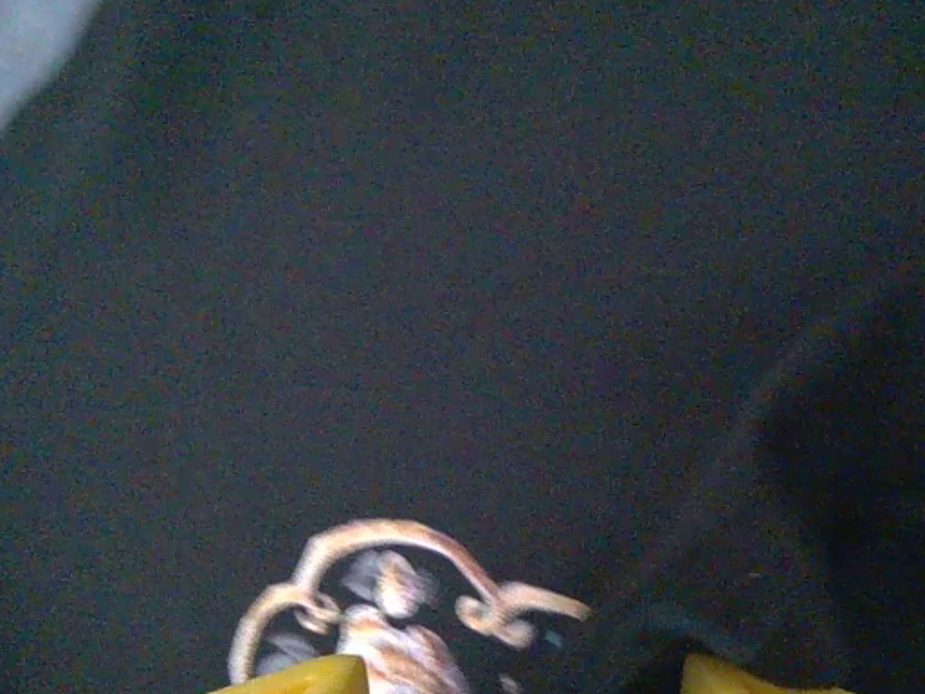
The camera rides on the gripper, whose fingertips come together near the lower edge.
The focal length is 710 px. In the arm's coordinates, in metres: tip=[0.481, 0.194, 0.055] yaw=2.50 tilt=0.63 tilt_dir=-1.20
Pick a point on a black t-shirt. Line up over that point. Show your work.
Black t-shirt: pixel (677, 310)
Going straight down, the gripper lands at: (631, 598)
Gap right in the picture ≈ 0.007 m
Gap up in the picture ≈ 0.050 m
Picture right, in the arm's axes = (cos(yaw), sin(yaw)) = (cos(2.50), sin(2.50)) = (-0.801, 0.598)
Picture up, in the arm's axes = (-sin(yaw), cos(yaw)) = (-0.598, -0.801)
Move = gap right * picture right + gap up * picture up = 0.007 * (-0.801, 0.598) + 0.050 * (-0.598, -0.801) = (-0.036, -0.036) m
New position = tip + move = (0.481, 0.194) + (-0.036, -0.036) = (0.445, 0.158) m
Length of the move = sqrt((-0.036)^2 + (-0.036)^2) = 0.051 m
Lined up already (within 0.02 m)? 0.051 >= 0.02, so no
